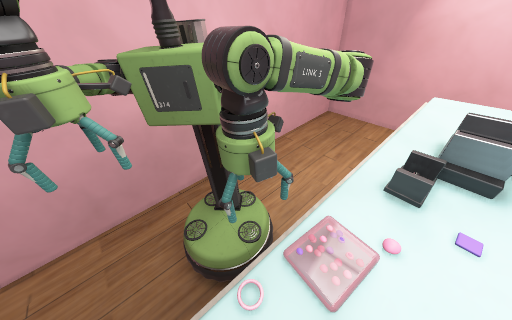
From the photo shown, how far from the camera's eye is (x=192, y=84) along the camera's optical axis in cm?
54.5

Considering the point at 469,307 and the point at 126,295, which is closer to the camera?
the point at 469,307

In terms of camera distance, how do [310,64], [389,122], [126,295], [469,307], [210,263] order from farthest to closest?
[389,122]
[126,295]
[210,263]
[469,307]
[310,64]

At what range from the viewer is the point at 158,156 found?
4.692 ft

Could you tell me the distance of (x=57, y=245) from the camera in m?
1.241

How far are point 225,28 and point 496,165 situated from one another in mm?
818

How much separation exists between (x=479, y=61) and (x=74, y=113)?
262.9 centimetres

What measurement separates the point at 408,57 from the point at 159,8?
239.2 cm

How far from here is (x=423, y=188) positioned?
20.28 inches

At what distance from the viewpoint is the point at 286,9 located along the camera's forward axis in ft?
5.281

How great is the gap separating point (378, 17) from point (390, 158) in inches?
80.88

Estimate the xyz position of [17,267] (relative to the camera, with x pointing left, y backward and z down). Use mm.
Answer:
(1480, -1150, 667)

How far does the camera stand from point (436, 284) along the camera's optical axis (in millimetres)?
395

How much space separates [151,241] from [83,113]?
1.347 metres

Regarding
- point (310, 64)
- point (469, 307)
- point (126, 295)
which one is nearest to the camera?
point (310, 64)

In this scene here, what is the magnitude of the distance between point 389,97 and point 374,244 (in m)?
2.325

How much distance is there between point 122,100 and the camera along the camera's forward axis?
113.3 centimetres

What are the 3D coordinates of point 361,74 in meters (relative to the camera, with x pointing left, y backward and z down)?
(-0.187, -0.329, -0.152)

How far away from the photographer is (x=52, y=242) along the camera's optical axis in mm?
1215

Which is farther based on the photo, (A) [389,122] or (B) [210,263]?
(A) [389,122]

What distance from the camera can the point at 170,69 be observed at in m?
0.524

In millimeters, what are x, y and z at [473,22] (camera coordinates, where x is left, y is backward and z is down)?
(-1771, -1509, -1119)

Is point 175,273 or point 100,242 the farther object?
point 100,242
